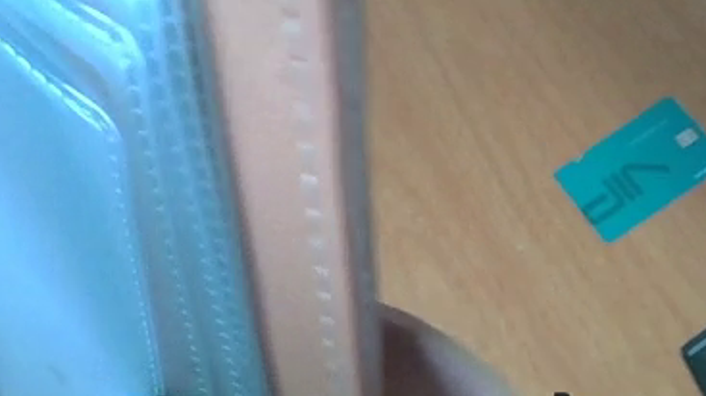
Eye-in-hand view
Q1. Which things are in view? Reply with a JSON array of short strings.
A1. ["card holder with clear plastic sleeves", "teal card", "wooden surface", "dark object at the right edge"]

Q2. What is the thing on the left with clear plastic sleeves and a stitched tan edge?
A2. It looks like a wallet or card holder with clear plastic pockets.

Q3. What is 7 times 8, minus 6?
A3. 50

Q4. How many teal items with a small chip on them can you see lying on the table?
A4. Just one

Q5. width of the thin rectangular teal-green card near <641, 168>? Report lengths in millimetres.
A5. 52

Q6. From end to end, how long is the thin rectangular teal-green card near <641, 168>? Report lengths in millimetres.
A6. 86

